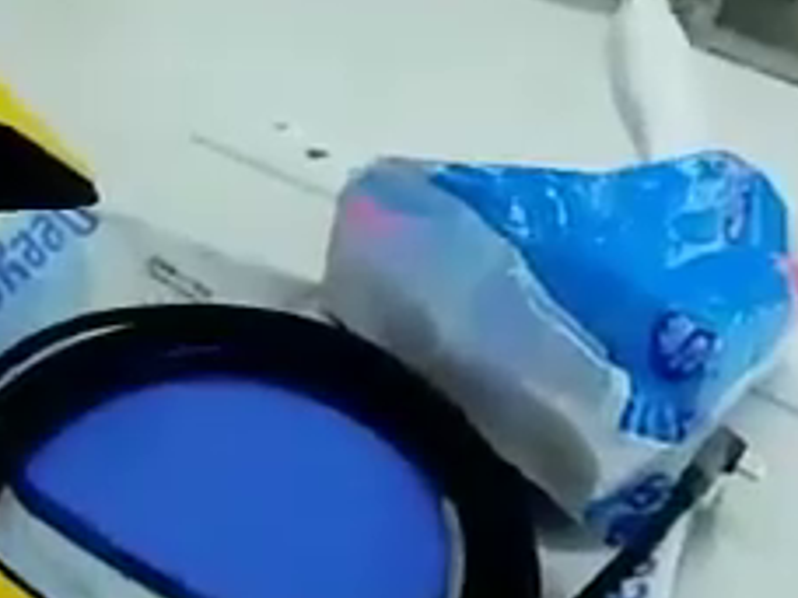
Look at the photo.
Putting the blue tissue pack and the blue disc in a lunchbox without changing their sideways order in the image, on which side does the blue disc end up: right or left? -> left
For a narrow frame that holds only half the photo, left or right, which half should go in so the blue tissue pack is included? -> right
To get the blue disc more centred, should the arm rotate the camera a bit right? -> no
